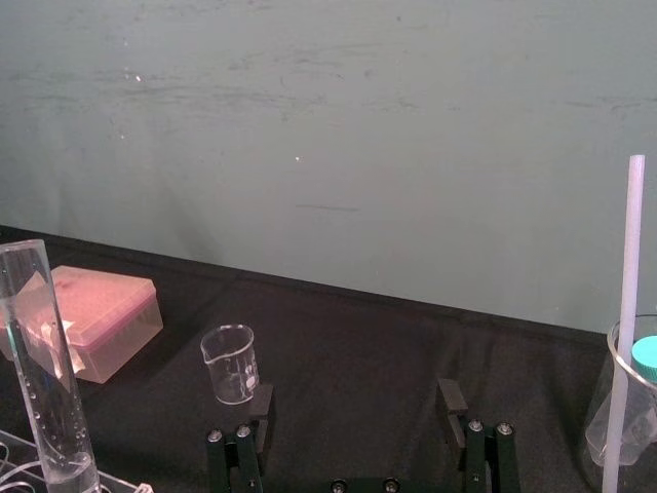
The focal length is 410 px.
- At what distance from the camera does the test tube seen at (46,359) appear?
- ~15.8 cm
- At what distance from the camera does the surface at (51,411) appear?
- ~16.0 cm
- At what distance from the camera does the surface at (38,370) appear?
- ~15.7 cm
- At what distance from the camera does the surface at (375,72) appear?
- ~59.6 cm
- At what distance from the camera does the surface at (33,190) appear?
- ~104.5 cm
